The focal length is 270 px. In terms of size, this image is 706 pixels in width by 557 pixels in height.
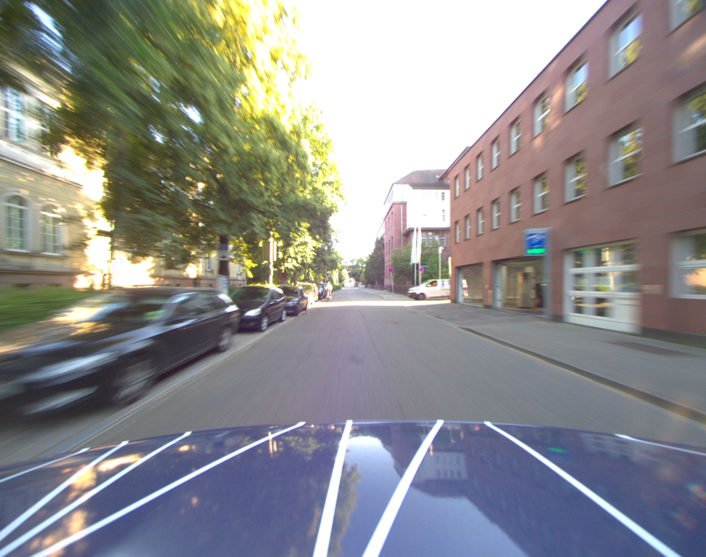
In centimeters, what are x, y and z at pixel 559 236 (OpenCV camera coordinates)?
(707, -144, 935)

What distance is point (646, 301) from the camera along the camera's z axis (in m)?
6.66

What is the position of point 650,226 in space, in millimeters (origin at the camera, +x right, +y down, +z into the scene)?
(7182, -1239, 6629)

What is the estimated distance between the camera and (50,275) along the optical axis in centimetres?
1647

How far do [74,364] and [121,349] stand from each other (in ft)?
1.42

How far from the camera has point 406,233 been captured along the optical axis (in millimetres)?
42495

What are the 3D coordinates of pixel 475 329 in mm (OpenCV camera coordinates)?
(4314, 1806, 9476)

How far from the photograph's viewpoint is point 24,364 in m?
2.78

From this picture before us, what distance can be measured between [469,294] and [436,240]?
2321 cm

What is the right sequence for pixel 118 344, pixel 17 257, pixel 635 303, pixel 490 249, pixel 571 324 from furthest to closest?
pixel 17 257 → pixel 490 249 → pixel 571 324 → pixel 635 303 → pixel 118 344

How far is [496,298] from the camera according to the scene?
13.7 meters

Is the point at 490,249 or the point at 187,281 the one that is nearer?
the point at 490,249

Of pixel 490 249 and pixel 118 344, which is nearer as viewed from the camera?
pixel 118 344

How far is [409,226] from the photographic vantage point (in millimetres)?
43120

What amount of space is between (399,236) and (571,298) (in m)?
35.7

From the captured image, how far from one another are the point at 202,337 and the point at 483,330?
847 cm

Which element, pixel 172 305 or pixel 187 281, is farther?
pixel 187 281

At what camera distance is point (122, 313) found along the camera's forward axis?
420 centimetres

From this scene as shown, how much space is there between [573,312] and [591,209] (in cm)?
334

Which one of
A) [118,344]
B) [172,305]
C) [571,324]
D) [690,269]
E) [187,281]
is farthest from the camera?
[187,281]

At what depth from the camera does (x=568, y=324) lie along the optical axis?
359 inches

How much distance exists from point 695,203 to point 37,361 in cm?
1134

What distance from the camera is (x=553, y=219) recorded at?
9.64 metres
